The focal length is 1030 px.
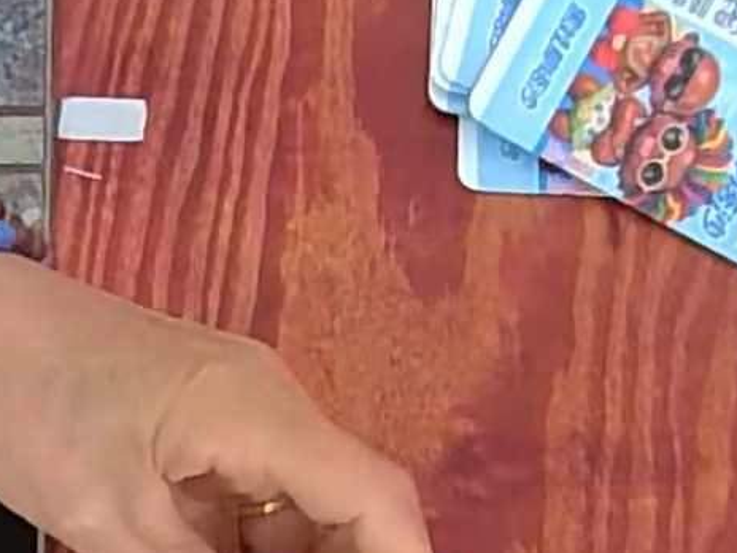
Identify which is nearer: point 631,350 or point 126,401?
point 126,401

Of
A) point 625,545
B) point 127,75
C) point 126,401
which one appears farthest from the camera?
point 127,75

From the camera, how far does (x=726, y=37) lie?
15.09 inches

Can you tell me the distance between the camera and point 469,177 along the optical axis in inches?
15.32

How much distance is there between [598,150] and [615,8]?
5.0 cm

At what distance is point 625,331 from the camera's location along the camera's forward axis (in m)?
0.379

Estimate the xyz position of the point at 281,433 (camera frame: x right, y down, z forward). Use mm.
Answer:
(-20, 35, 228)

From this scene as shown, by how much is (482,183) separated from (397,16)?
0.076 m

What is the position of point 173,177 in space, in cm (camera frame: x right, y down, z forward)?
(-7.4, -3.7, 38.7)

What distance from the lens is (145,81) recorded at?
0.397 metres

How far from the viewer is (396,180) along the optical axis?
391 mm

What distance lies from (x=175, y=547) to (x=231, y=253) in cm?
15.9

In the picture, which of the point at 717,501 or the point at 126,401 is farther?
the point at 717,501

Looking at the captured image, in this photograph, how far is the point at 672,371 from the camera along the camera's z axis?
0.376 meters

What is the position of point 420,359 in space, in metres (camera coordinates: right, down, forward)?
(0.018, 0.031, 0.372)

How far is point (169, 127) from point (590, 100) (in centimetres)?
15.6

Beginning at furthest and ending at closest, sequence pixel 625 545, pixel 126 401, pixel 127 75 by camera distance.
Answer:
pixel 127 75 > pixel 625 545 > pixel 126 401

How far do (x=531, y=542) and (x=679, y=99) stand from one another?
0.167m

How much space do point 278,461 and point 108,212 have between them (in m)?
0.183

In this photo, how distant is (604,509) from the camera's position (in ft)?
1.180

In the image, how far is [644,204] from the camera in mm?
385

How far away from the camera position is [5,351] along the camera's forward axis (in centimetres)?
23.1

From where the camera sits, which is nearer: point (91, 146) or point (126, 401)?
point (126, 401)
